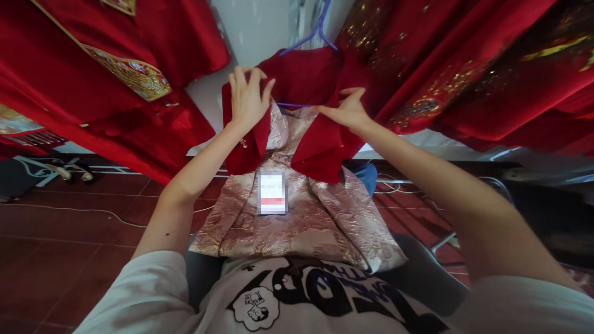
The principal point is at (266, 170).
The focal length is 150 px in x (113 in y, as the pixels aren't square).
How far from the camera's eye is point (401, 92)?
295mm

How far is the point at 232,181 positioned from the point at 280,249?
0.932 feet

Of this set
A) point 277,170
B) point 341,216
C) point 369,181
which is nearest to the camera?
point 341,216

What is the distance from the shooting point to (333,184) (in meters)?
0.456

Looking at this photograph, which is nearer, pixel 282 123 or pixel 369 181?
pixel 282 123

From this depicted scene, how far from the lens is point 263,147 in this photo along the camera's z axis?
0.389 m

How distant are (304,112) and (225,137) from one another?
0.795 feet

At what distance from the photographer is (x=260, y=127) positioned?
35.4cm

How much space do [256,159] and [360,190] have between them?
0.325 m

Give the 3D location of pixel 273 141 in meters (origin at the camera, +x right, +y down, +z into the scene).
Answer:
(0.018, -0.100, 0.399)

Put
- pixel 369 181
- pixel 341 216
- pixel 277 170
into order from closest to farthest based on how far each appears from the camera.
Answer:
1. pixel 341 216
2. pixel 277 170
3. pixel 369 181

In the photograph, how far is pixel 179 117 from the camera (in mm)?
707

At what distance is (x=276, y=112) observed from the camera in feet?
1.162

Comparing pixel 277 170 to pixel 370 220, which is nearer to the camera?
pixel 370 220

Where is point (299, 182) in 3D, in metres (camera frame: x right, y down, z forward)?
(0.098, 0.049, 0.456)

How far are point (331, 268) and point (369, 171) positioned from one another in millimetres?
456

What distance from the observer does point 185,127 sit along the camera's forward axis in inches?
29.16

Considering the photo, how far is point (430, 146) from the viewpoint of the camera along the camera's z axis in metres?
0.968

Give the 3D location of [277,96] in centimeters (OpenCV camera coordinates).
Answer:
(2.7, -24.9, 38.7)

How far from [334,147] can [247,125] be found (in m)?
0.224

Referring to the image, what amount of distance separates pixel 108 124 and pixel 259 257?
533 mm

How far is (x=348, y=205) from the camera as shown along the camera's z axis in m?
0.381
